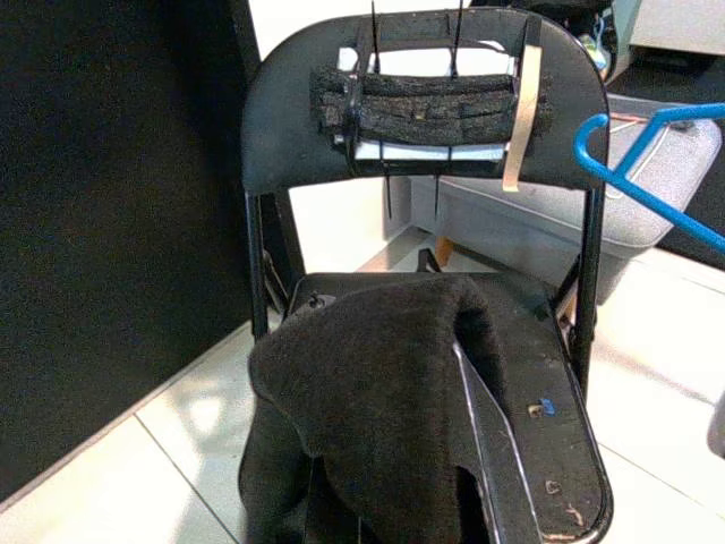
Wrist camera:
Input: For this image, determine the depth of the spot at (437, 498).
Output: Its depth is about 2.5 inches.
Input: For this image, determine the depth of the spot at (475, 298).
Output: Its depth is about 3.7 inches.
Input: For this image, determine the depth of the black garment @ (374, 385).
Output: Its depth is about 3.1 inches.
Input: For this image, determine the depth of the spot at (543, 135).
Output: Its depth is about 20.6 inches.
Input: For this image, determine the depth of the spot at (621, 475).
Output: Its depth is about 32.5 inches.
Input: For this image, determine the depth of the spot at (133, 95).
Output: Its depth is about 27.7 inches.
